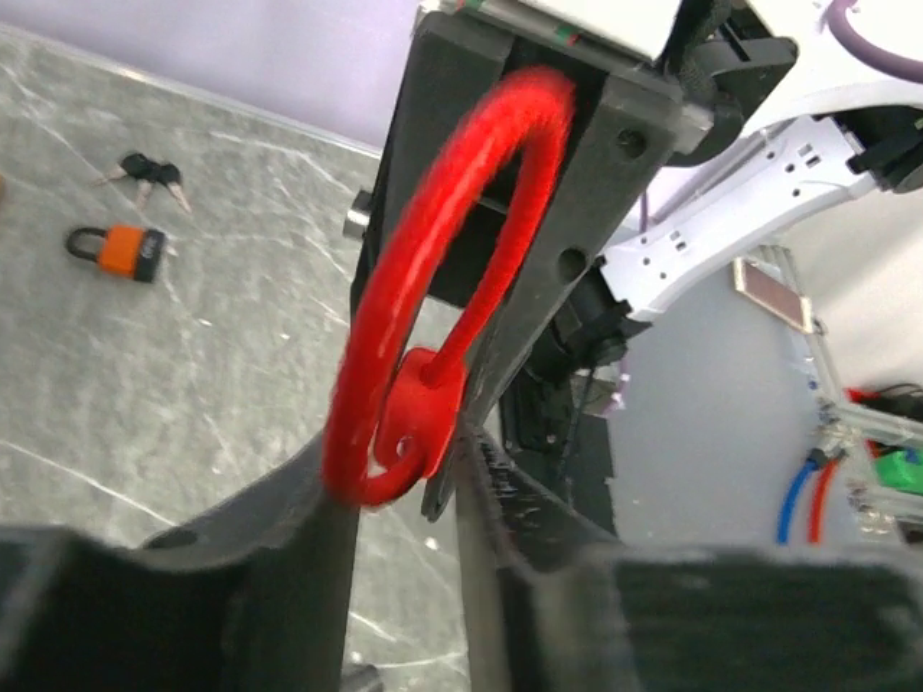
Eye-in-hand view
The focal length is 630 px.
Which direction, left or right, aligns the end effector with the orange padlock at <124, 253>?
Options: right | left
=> left
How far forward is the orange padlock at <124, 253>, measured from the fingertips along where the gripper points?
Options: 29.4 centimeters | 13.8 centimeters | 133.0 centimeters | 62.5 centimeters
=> 29.4 centimeters
